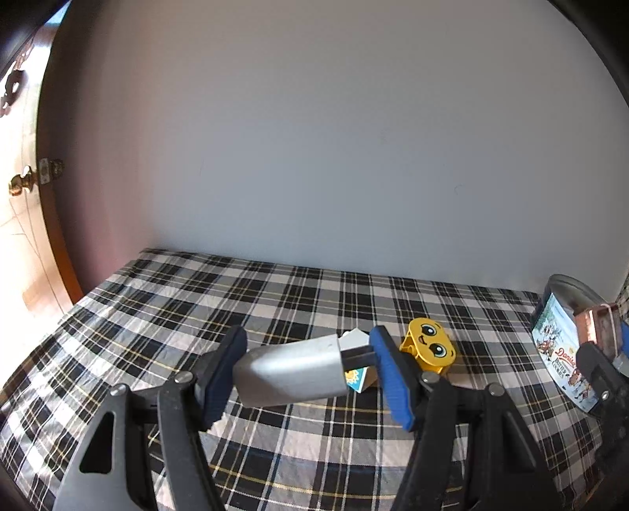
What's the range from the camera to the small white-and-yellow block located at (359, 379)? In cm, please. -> About 15.7cm from the camera.
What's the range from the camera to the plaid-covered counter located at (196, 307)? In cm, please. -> About 24.2cm from the camera.
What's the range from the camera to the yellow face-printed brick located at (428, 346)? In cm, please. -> About 16.8cm from the camera.
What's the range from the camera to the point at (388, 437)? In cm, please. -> About 12.6cm from the camera.
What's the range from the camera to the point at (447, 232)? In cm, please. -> About 28.4cm from the camera.
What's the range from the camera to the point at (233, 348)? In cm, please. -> About 9.3cm from the camera.
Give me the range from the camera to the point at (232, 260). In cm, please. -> Somewhere near 34.0cm.
